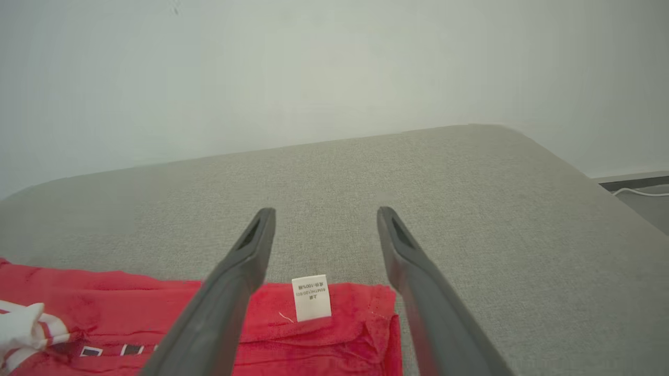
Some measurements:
Input: please estimate depth for the spot at pixel 297,213
(1) 29.8 cm
(2) 8.0 cm
(3) 4.1 cm
(4) 15.4 cm
Output: 1
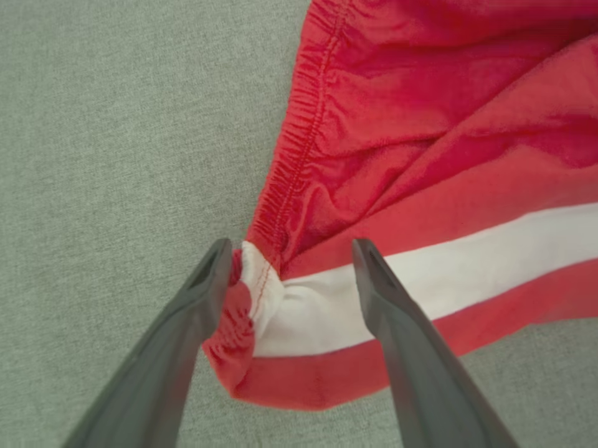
Input: please estimate depth for the spot at pixel 555,180
(1) 6.7 cm
(2) 3.6 cm
(3) 12.4 cm
Output: 3
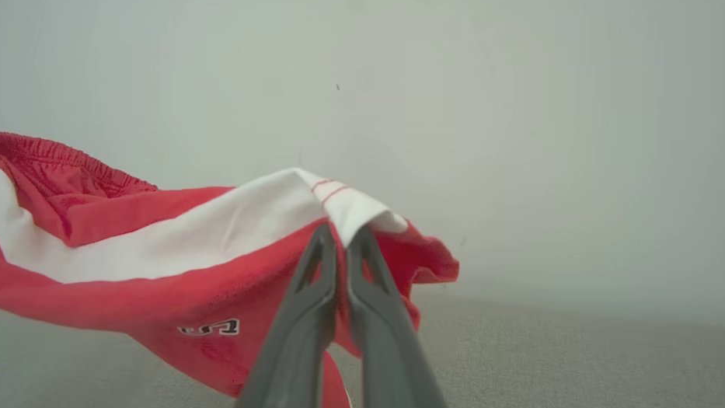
Input: please estimate depth for the spot at pixel 400,165
(1) 56.5 cm
(2) 103.6 cm
Output: 1
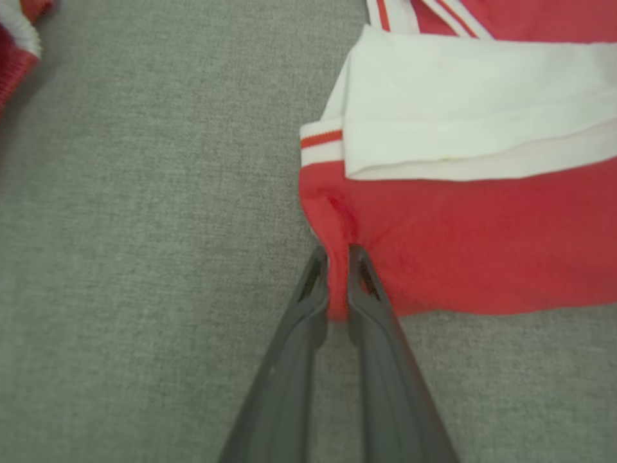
Input: please estimate depth for the spot at pixel 536,436
(1) 3.9 cm
(2) 8.4 cm
Output: 2
